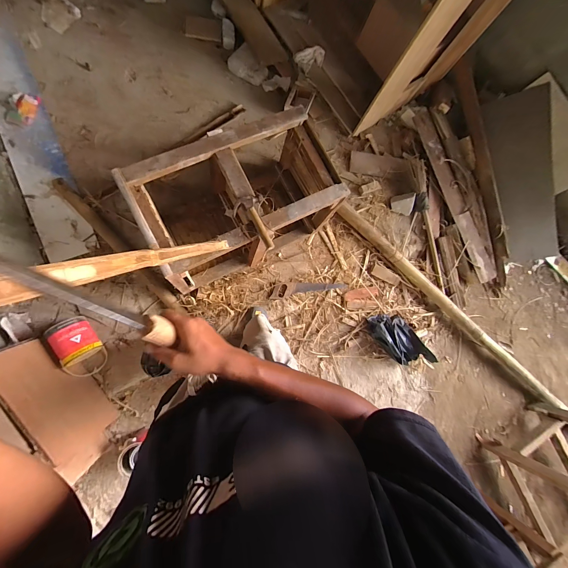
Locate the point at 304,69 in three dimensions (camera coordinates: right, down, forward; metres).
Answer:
(0.120, -1.226, 1.568)

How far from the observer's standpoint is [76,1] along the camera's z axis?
1.40 m

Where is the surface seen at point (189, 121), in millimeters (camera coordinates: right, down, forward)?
(-498, -862, 1452)

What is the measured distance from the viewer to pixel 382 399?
1.57m

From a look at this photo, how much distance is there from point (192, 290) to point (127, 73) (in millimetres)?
1189

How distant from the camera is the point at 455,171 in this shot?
62.24 inches

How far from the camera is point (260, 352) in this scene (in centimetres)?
62.6

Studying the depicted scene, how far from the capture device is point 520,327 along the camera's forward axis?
5.821 feet

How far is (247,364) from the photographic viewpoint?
41.2 cm

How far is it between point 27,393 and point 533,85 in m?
2.87

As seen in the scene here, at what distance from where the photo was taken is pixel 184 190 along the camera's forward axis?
136.7 cm

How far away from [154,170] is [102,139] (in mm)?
673

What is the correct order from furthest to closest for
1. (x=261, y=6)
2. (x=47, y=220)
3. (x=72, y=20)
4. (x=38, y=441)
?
(x=261, y=6) > (x=72, y=20) > (x=47, y=220) > (x=38, y=441)

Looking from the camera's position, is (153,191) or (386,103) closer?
(153,191)

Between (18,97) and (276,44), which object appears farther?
(276,44)

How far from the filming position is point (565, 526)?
1.59 meters

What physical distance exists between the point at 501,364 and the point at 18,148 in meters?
2.87

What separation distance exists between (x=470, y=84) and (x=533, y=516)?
8.126 feet

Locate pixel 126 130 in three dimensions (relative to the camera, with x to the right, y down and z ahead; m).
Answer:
(-0.791, -0.772, 1.377)

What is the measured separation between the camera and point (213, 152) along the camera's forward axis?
1012 millimetres

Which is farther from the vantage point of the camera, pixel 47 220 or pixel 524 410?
pixel 524 410

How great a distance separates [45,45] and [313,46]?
4.576 ft

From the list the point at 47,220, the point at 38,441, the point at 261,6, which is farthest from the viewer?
the point at 261,6
